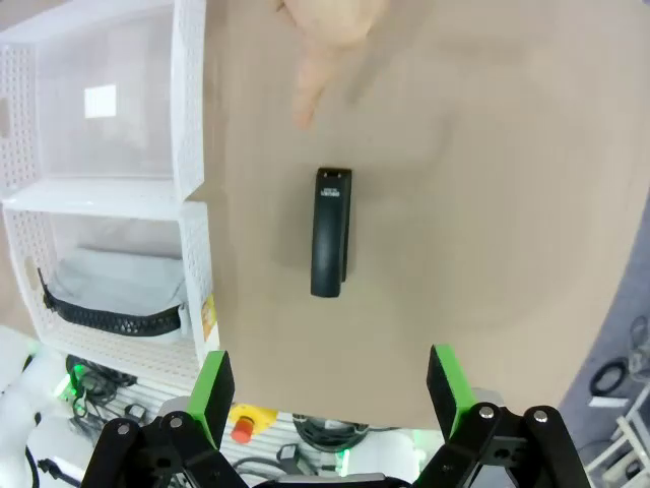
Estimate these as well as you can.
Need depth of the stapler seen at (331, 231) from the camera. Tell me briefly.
32.5 centimetres from the camera.
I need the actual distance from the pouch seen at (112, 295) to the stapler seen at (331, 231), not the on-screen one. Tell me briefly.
Approximately 27.1 centimetres.
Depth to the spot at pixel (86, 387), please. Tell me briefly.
70.7 centimetres, roughly.
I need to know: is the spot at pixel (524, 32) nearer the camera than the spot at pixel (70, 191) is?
yes
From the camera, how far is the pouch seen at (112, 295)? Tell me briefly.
I'd estimate 38.1 centimetres.
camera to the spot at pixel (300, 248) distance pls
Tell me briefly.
The camera is 38.6 centimetres from the spot at pixel (300, 248).
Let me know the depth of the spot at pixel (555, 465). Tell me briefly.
It's about 7.0 centimetres away.
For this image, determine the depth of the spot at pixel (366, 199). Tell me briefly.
Depth: 35.5 centimetres.
